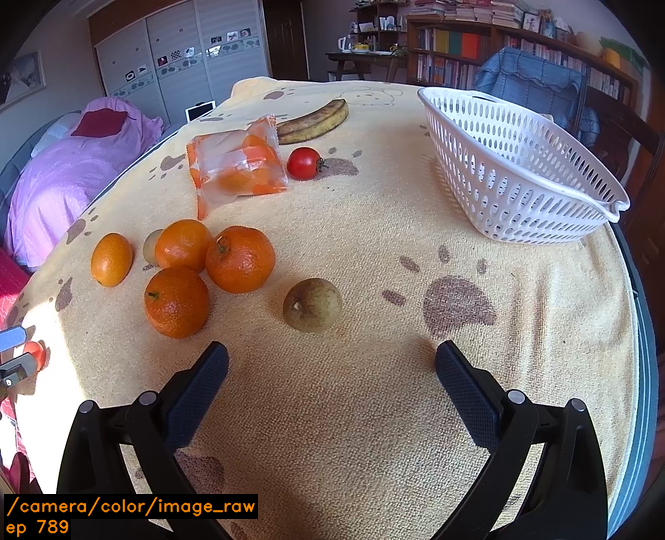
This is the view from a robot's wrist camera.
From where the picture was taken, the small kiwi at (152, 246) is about 15.2 cm away.
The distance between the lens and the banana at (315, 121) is 24.3 cm.
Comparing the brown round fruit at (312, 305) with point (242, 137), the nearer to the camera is the brown round fruit at (312, 305).
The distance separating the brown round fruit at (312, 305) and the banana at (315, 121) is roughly 22.1 cm.
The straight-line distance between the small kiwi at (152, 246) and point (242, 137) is 10.6 cm.
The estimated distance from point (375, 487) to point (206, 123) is 49.6 cm.
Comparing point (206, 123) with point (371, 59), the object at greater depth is point (371, 59).
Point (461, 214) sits 17.2 cm from the camera.
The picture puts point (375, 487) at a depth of 7.9 cm.
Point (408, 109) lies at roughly 31.2 cm from the camera.
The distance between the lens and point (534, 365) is 10.0 cm.
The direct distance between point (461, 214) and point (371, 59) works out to 207.4 cm.
